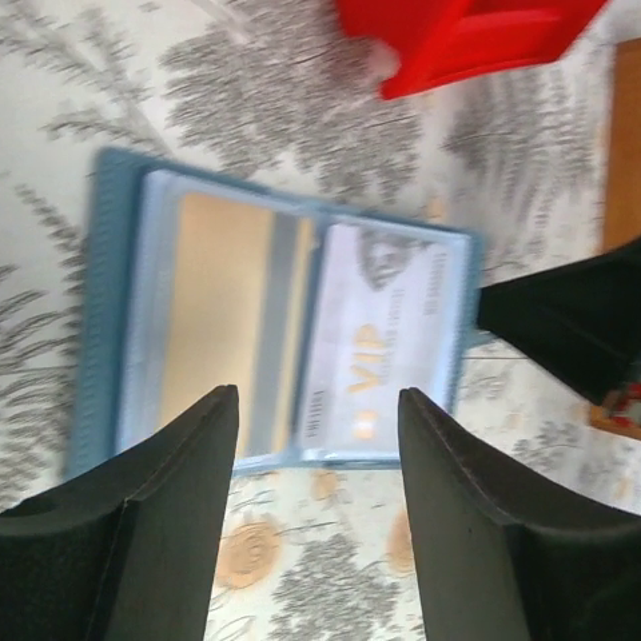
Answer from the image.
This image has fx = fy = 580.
Is the red plastic bin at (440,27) within a radius of 30 cm around the gripper fingertips?
A. Yes B. No
A.
